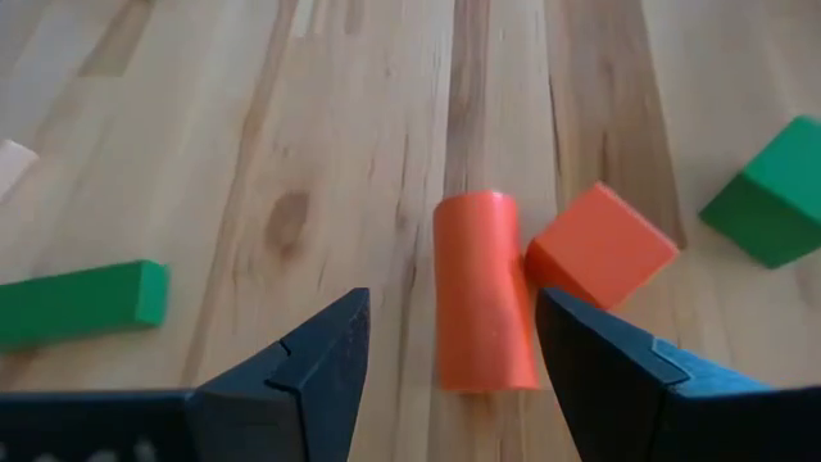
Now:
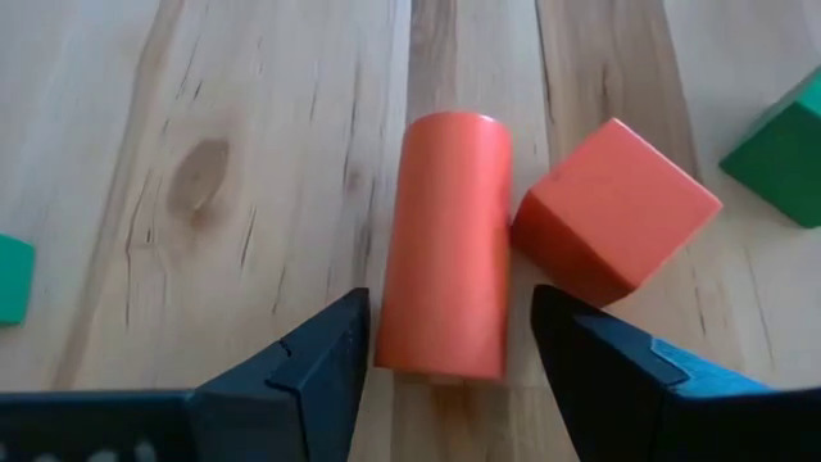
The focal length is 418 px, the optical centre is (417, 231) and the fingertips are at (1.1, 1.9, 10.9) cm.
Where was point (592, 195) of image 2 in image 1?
[578, 242]
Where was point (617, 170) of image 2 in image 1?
[598, 222]
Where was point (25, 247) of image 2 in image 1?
[162, 269]
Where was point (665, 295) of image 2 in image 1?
[644, 318]
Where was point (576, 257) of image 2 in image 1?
[568, 288]
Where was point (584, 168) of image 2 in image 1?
[572, 223]
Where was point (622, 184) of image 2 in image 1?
[601, 233]
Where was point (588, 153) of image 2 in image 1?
[576, 211]
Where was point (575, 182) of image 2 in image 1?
[565, 233]
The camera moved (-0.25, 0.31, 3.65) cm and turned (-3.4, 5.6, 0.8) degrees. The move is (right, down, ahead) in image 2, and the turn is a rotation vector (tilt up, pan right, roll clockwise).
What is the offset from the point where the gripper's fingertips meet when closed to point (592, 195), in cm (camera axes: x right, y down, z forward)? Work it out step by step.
Same point in image 1: (578, 242)
Lens distortion: small
With the camera's turn undone = (578, 242) rotated by (3.4, -5.6, -0.8) degrees = (533, 215)
Parallax in x = 533 - 592 = -59 px
Pixels from centre = 533 - 417 = 116 px
Depth = (focal length · move right - pixels from centre · move ahead) / parallax = (418 · (-0.25) - 116 · 3.65) / (-59) = (-104.5 - 423.4) / (-59) = -527.9 / (-59) = 8.9 cm
Right of the camera = (x - centre x) · depth / focal length = (592 - 417) · 8.9 / 418 = 3.7 cm
Down from the camera = (y - centre y) · depth / focal length = (195 - 231) · 8.9 / 418 = -0.8 cm
From the fingertips = (right, down, depth) - fingertips = (3.7, -0.8, 8.9) - (1.1, 1.9, 10.9) = (2.6, -2.7, -2.0) cm
Between the fingers? no
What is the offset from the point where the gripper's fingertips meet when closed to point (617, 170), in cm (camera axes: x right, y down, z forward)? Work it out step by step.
Same point in image 1: (598, 222)
Lens distortion: small
With the camera's turn undone = (598, 222) rotated by (3.4, -5.6, -0.8) degrees = (551, 196)
Parallax in x = 551 - 617 = -66 px
Pixels from centre = 551 - 417 = 134 px
Depth = (focal length · move right - pixels from centre · move ahead) / parallax = (418 · (-0.25) - 134 · 3.65) / (-66) = (-104.5 - 489.1) / (-66) = -593.6 / (-66) = 9.0 cm
Right of the camera = (x - centre x) · depth / focal length = (617 - 417) · 9.0 / 418 = 4.3 cm
Down from the camera = (y - centre y) · depth / focal length = (170 - 231) · 9.0 / 418 = -1.3 cm
From the fingertips = (right, down, depth) - fingertips = (4.3, -1.3, 9.0) - (1.1, 1.9, 10.9) = (3.2, -3.2, -1.9) cm
Between the fingers? no
